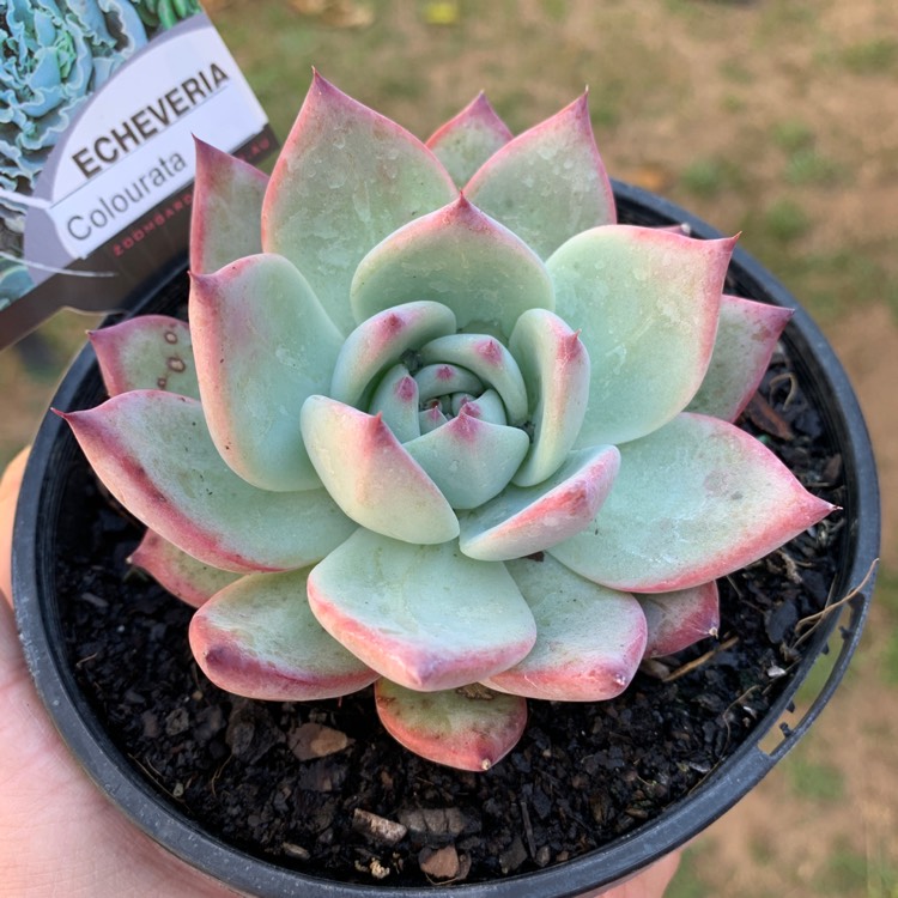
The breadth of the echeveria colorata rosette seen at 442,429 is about 11.3 centimeters.
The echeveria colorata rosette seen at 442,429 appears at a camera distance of 18.7 centimeters.
